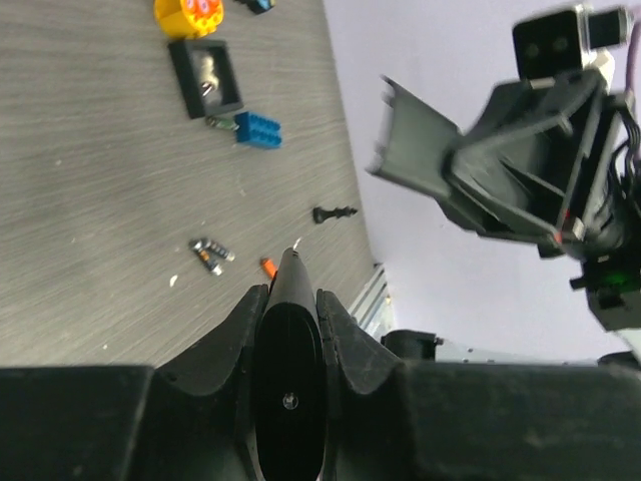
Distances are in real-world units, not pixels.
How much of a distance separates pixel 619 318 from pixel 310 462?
1.148 ft

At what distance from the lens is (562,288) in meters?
0.775

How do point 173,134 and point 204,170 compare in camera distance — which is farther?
point 204,170

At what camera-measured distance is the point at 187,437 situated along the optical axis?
0.157 ft

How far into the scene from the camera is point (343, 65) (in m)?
0.781

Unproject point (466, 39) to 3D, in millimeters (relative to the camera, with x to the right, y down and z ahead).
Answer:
(234, -323, 706)

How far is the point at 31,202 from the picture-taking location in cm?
25.9

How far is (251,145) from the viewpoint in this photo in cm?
49.2

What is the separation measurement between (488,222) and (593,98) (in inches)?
3.52

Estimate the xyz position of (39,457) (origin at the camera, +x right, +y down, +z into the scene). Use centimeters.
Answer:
(-2.0, 1.5, 2.9)

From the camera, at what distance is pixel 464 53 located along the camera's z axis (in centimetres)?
71.4

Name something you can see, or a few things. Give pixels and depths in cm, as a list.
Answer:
- black knob (334, 212): 62.3 cm
- long black remote control (288, 346): 9.2 cm
- blue brick (259, 130): 47.8 cm
- thin black cover plate (414, 140): 18.9 cm

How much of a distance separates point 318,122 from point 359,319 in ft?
1.105

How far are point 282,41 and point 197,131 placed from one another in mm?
257

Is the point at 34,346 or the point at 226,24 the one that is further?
the point at 226,24

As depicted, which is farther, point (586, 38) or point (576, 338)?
point (576, 338)

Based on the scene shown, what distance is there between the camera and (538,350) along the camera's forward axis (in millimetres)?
826

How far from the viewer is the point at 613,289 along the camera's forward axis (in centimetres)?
33.1
